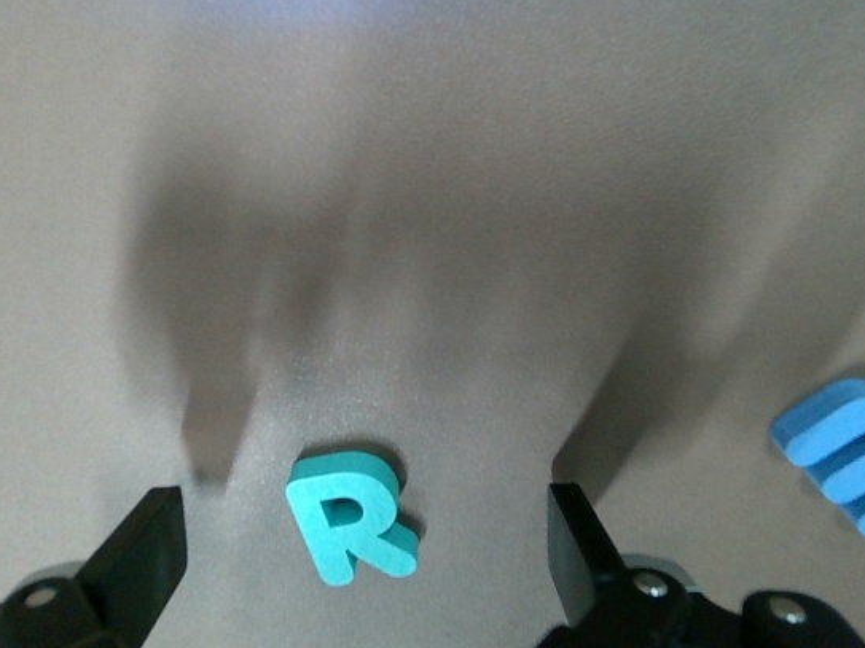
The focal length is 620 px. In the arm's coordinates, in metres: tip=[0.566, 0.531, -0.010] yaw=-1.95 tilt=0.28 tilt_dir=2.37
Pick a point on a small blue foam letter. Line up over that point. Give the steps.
Small blue foam letter: at (343, 495)
Going straight down, the gripper lands at: (367, 492)
Gap right in the picture ≈ -0.001 m
Gap up in the picture ≈ 0.017 m
Picture right, in the arm's axes = (cos(yaw), sin(yaw)) = (cos(-1.95), sin(-1.95)) = (-0.370, -0.929)
Picture up, in the arm's axes = (-sin(yaw), cos(yaw)) = (0.929, -0.370)
Move = gap right * picture right + gap up * picture up = -0.001 * (-0.370, -0.929) + 0.017 * (0.929, -0.370) = (0.016, -0.005) m
Target = tip + move = (0.566, 0.531) + (0.016, -0.005) = (0.582, 0.526) m
Distance to move = sqrt(0.016^2 + (-0.005)^2) = 0.017 m
Already lined up (within 0.02 m)? 0.017 < 0.02, so yes
